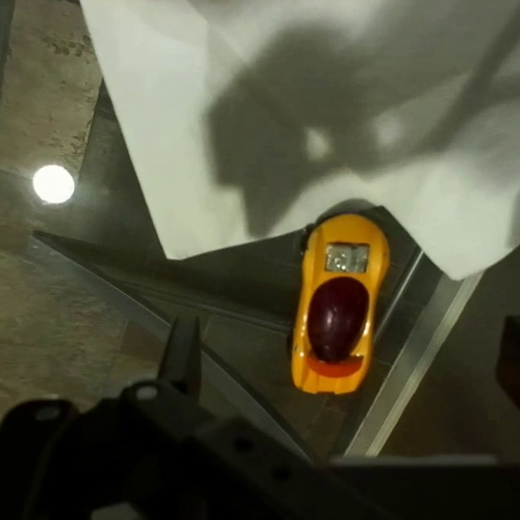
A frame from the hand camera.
**Question:** Width of the orange car at x=347, y=251 please. [mm]
**Answer:** approx. 28 mm

**Question:** What would the orange car at x=347, y=251 measure tip to tip in mm?
**Answer:** approx. 69 mm

**Question:** What is the distance between the camera and the orange car at x=347, y=251 in mm?
**Answer:** approx. 194 mm

